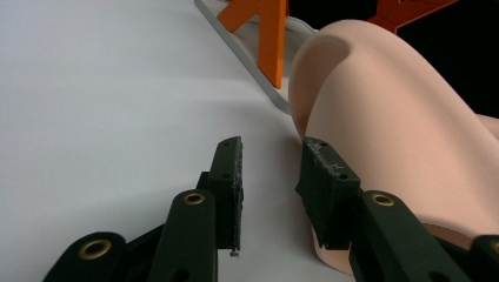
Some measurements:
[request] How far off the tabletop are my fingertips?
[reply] I'd estimate 2.1 in.
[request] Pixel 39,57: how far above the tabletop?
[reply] Its height is 0.0 in.
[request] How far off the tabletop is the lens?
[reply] The camera is at 5.0 in.
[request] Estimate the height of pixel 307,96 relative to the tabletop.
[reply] It's 1.9 in up.
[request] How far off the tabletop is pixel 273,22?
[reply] Its height is 2.3 in.
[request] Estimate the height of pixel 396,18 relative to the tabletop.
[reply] Its height is 3.8 in.
